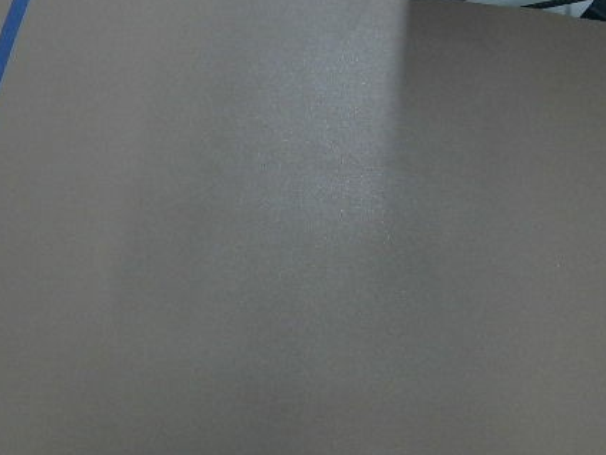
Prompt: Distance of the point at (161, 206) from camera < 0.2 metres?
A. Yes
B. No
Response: B. No

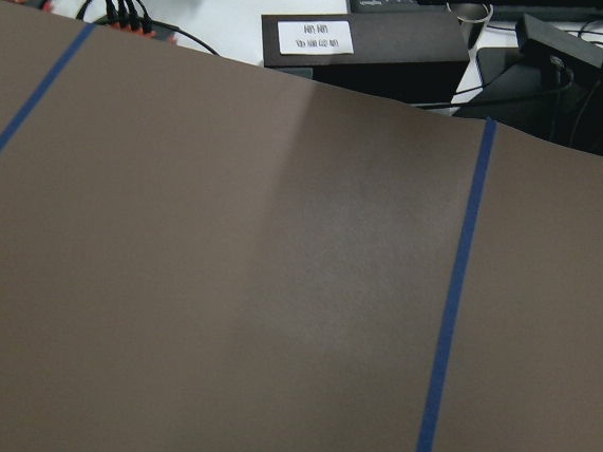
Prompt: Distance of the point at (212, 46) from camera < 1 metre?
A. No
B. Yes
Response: B. Yes

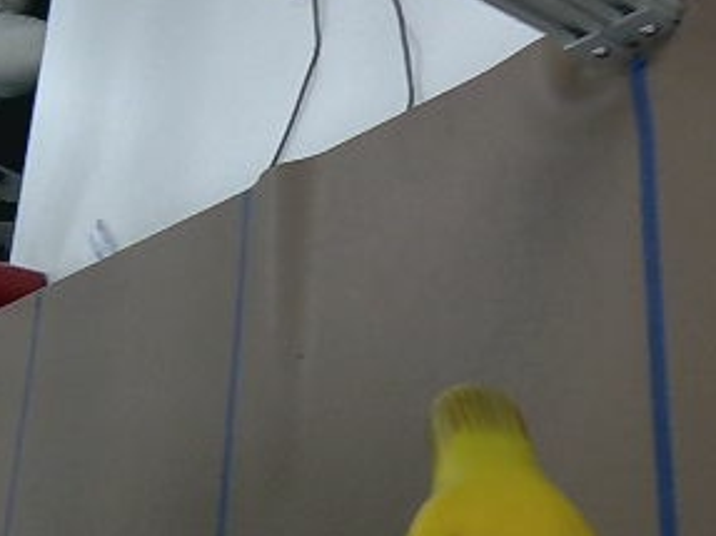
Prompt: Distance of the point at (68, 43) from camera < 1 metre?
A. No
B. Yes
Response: A. No

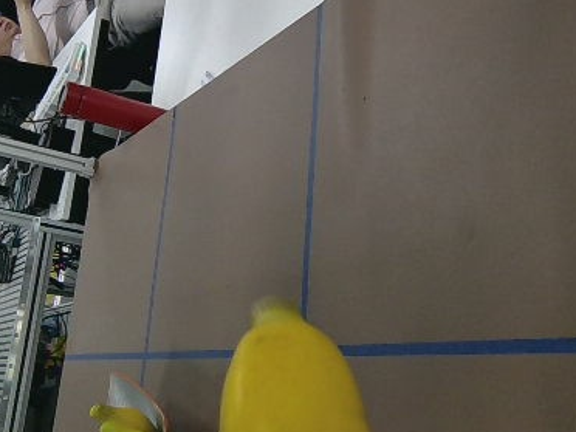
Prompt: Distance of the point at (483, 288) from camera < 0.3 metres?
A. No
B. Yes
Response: A. No

